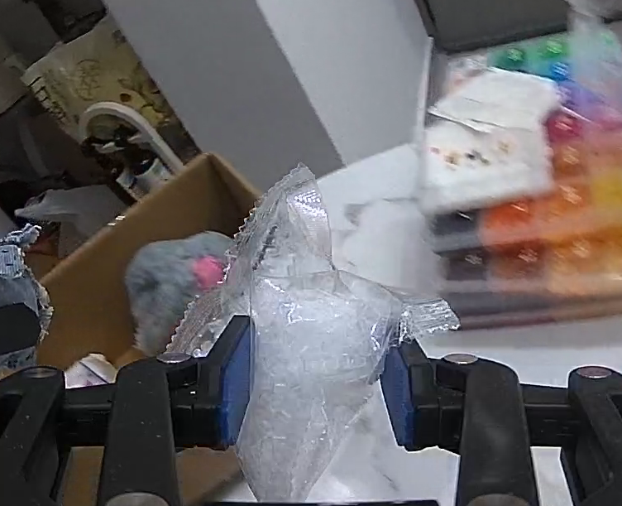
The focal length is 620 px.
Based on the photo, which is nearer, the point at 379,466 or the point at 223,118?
the point at 379,466

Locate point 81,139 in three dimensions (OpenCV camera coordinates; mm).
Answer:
(-441, -209, 1114)

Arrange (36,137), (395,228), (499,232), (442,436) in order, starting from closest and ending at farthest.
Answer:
(442,436) < (499,232) < (395,228) < (36,137)

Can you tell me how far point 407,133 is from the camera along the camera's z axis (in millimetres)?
1468

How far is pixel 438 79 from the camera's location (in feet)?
5.737

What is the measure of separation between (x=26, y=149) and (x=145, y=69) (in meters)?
0.937

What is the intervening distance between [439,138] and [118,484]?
13.30 inches

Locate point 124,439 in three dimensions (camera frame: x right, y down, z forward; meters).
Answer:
(-0.024, 0.024, 0.074)

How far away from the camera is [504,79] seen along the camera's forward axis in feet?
1.288

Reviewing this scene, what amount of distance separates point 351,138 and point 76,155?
93.8 cm

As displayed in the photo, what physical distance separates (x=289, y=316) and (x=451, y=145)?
0.252 meters

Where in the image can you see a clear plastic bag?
(303, 339)

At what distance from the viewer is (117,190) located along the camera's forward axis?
3.795ft

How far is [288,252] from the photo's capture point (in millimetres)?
152

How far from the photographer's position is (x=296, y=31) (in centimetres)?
98.2

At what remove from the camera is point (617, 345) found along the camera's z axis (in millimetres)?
304

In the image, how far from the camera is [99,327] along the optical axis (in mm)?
428
